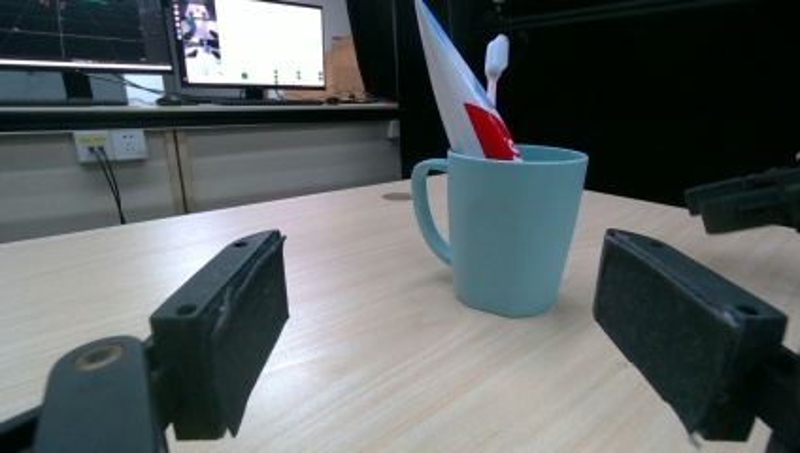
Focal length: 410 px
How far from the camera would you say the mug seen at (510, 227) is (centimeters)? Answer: The distance between the lens and the mug seen at (510, 227) is 24.8 cm.
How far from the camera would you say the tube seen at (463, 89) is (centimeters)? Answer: The distance between the lens and the tube seen at (463, 89) is 26.1 cm.
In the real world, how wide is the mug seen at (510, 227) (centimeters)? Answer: The real-world width of the mug seen at (510, 227) is close to 9.9 cm.
